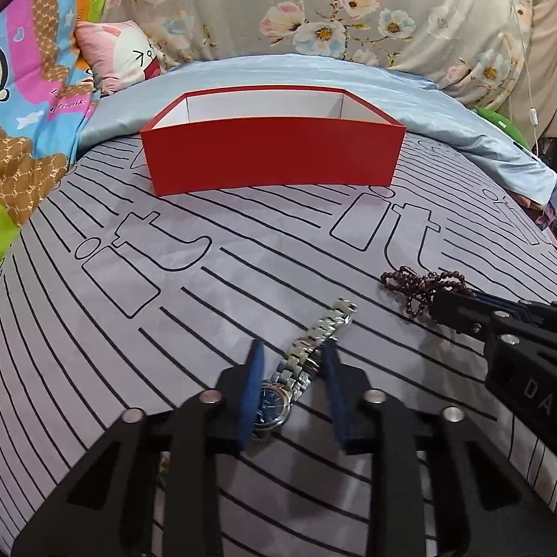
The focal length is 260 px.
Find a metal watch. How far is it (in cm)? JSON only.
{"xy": [299, 366], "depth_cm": 11.7}
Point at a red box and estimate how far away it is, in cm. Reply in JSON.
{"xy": [259, 134], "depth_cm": 18.3}
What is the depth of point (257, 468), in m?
0.09
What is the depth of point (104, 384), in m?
0.11
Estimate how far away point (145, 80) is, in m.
0.65
